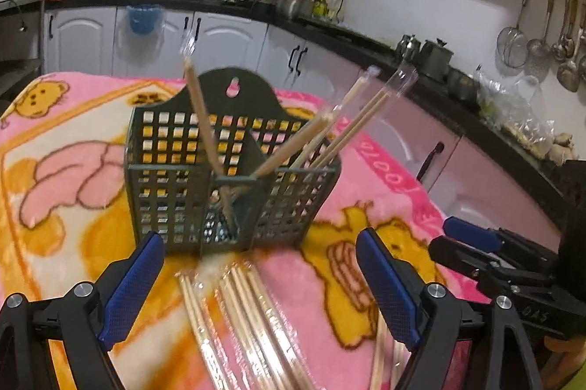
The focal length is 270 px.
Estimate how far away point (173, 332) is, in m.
0.18
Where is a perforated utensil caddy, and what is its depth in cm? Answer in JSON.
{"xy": [172, 184], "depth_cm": 19.1}
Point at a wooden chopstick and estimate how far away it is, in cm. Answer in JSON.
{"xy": [206, 339], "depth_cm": 18.1}
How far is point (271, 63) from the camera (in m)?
1.33
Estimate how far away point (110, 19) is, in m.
1.08
